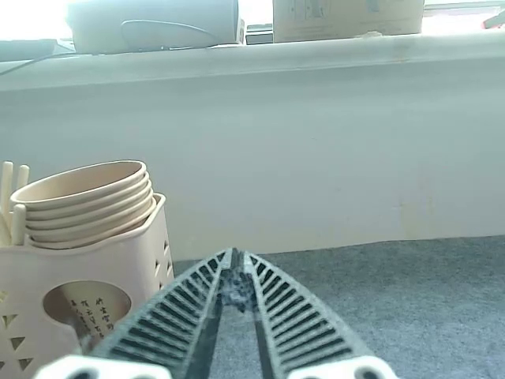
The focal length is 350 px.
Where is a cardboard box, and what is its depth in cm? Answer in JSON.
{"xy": [301, 20], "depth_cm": 45.0}
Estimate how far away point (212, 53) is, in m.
0.392
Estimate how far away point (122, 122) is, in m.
0.439
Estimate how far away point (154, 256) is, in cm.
21.3
